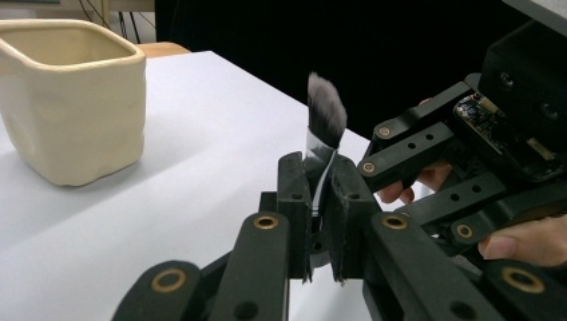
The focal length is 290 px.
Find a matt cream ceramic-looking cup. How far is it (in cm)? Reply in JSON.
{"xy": [74, 67], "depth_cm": 18.2}
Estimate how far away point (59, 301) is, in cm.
17.5
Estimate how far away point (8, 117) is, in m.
0.212
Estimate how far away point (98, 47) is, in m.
0.248
